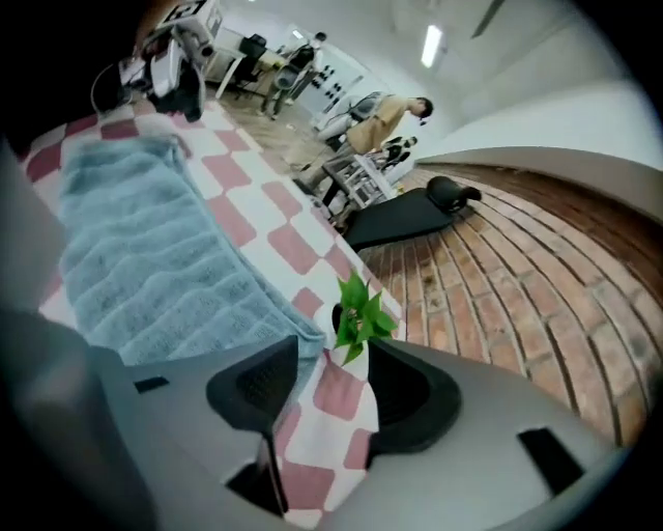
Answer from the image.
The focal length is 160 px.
Between point (272, 120) and point (316, 290), the greater distance from the camera belongs to point (272, 120).
Point (364, 239) and point (260, 238) differ in depth, and the closer of them is point (260, 238).
Point (378, 192) lies at roughly 133.4 centimeters from the camera.
Point (279, 267) lies at roughly 20.7 centimeters from the camera.
Relative to the camera, point (362, 184) sits at a depth of 134.6 centimeters.
The direct distance between point (279, 267) and point (362, 184) works out to 139.5 centimeters.
